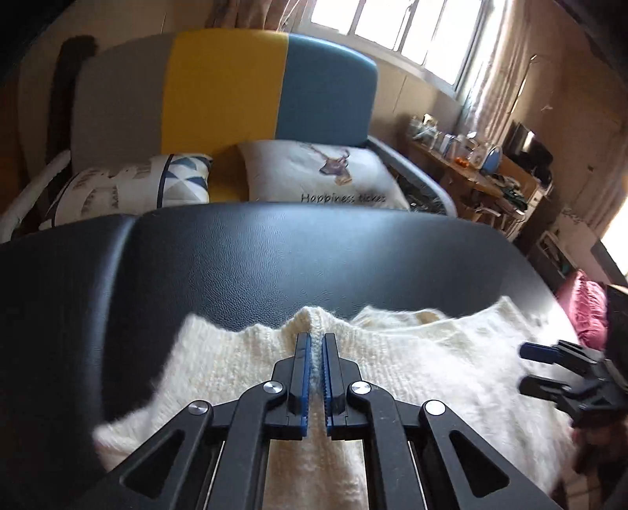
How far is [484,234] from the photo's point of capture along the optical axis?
1.610 feet

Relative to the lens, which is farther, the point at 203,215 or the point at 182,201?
the point at 182,201

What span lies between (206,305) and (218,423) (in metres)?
0.15

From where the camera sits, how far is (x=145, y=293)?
187 millimetres

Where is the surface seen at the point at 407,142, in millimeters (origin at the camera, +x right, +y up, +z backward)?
(519, 731, -1120)

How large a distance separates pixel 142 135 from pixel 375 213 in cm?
73.2

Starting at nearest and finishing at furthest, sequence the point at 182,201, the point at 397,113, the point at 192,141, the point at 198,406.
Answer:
the point at 198,406
the point at 182,201
the point at 192,141
the point at 397,113

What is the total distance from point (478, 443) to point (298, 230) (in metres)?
0.28

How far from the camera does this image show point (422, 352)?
157 millimetres

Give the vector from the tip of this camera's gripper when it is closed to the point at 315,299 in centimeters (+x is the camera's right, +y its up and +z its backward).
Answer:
(0.2, 1.0, -10.1)

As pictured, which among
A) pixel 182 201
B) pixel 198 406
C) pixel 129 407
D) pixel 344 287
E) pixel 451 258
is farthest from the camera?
pixel 182 201

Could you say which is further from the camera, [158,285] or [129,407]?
[158,285]

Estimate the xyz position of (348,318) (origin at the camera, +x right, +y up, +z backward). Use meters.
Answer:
(0.033, -0.042, -0.226)

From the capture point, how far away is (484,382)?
150mm

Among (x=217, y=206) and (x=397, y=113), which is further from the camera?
(x=397, y=113)

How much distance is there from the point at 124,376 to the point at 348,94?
0.96 metres

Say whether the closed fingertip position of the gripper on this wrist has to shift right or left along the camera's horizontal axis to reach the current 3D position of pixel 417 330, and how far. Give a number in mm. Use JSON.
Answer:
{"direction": "right", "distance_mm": 83}

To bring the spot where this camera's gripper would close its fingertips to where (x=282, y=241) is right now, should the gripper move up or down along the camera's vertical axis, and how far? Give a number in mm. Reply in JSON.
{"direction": "up", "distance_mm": 72}

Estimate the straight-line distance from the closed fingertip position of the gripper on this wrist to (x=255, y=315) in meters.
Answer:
0.09

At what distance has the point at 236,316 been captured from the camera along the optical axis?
19.9cm

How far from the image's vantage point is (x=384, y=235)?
13.45 inches

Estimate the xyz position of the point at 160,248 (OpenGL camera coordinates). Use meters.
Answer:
(-0.168, 0.029, -0.227)

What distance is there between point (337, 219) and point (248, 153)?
0.48m

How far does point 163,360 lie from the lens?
15.3 centimetres

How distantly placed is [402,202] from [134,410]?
2.745ft

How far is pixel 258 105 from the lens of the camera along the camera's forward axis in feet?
2.02

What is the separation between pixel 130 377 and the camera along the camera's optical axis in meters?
0.13
